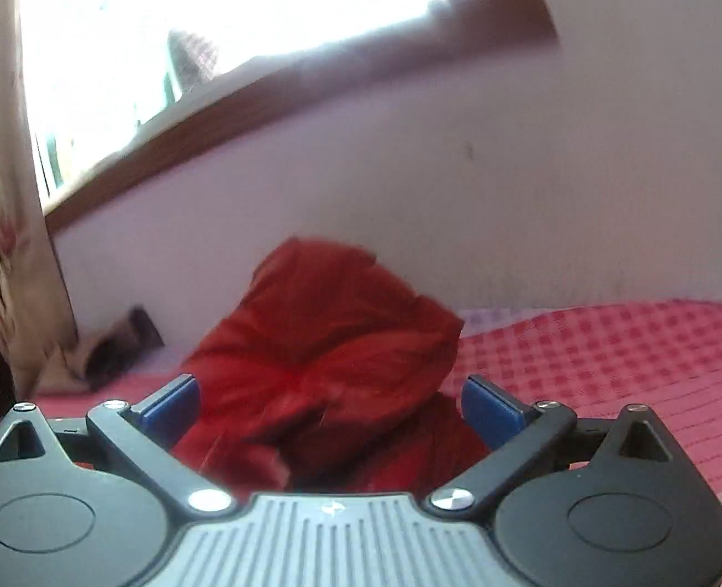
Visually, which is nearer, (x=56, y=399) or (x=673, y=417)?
(x=673, y=417)

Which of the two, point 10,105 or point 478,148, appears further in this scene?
point 10,105

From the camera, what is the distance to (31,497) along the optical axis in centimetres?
4.3

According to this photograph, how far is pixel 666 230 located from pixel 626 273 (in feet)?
0.243

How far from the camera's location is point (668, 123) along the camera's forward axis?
33.9 centimetres

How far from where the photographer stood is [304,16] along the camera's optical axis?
1.659ft

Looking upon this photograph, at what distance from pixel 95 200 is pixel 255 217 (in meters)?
0.398

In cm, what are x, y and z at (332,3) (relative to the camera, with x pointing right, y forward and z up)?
(-3.6, 48.3, 41.5)

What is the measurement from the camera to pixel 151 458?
0.064 m

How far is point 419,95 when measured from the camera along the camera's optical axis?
17.34 inches

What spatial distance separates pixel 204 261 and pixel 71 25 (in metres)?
0.767

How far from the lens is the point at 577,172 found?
402 mm

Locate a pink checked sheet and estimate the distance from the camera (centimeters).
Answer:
(614, 355), 35.1 centimeters

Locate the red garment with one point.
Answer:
(337,371)

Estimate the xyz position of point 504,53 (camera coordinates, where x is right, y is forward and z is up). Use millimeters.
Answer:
(165, 388, 268)

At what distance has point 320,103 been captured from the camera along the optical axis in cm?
48.6

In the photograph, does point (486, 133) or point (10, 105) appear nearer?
point (486, 133)

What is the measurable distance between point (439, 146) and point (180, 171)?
0.411 metres

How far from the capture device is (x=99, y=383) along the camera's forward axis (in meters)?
0.607
